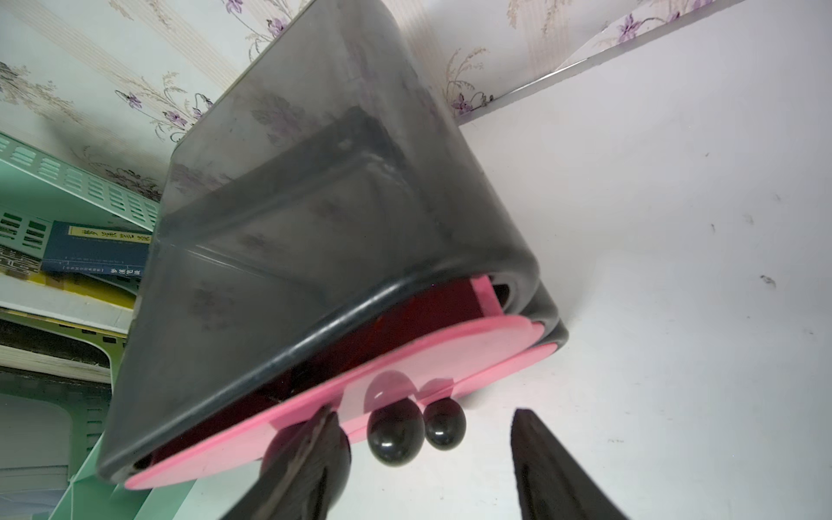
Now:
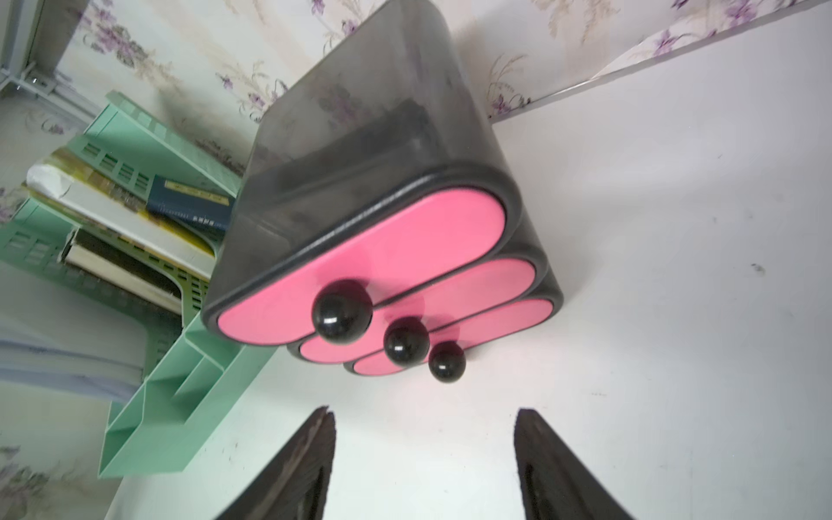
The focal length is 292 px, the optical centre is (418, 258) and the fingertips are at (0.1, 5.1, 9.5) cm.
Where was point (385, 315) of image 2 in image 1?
[367, 404]
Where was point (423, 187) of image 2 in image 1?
[399, 292]
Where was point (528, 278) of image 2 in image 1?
[537, 334]
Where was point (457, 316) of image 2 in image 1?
[451, 379]
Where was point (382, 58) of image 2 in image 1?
[321, 61]
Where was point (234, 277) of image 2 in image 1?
[136, 424]
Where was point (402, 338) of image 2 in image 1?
[391, 434]
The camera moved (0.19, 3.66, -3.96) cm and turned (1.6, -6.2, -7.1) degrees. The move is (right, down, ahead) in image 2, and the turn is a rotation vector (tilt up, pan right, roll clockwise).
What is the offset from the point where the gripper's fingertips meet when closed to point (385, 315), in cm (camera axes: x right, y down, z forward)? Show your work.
Match in image 1: (367, 404)
Lens distortion: small
Corrected for the turn = (367, 404) rotated by (-1.6, 6.2, 7.1) degrees = (380, 406)
Disparity in y = 406 − 315 = 91 px
Pixels from centre = 406 − 258 = 148 px
Depth = (focal length × move down − pixels from centre × move ahead) / disparity = (292 × 3.66 − 148 × (-3.96)) / 91 = (1068.72 − (-586.08)) / 91 = 1654.8 / 91 = 18.2 cm
Right of the camera ≈ -2.0 cm
Down from the camera ≈ 3.3 cm
From the fingertips = (right, down, depth) − fingertips = (-2.0, 3.3, 18.2) − (0.1, 5.1, 9.5) = (-2.1, -1.8, 8.7) cm
Between the fingers? no
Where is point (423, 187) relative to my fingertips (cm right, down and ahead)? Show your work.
Match in image 1: (399, 292)
Lens distortion: small
Corrected for the turn = (399, 292) rotated by (-1.6, 6.2, 7.1) degrees = (426, 300)
Disparity in y = 300 − 187 = 113 px
Pixels from centre = 300 − 258 = 42 px
Depth = (focal length × move down − pixels from centre × move ahead) / disparity = (292 × 3.66 − 42 × (-3.96)) / 113 = (1068.72 − (-166.32)) / 113 = 1235.04 / 113 = 10.9 cm
Right of the camera ≈ 0.2 cm
Down from the camera ≈ -2.5 cm
From the fingertips = (right, down, depth) − fingertips = (0.2, -2.5, 10.9) − (0.1, 5.1, 9.5) = (0.1, -7.6, 1.4) cm
Between the fingers? no
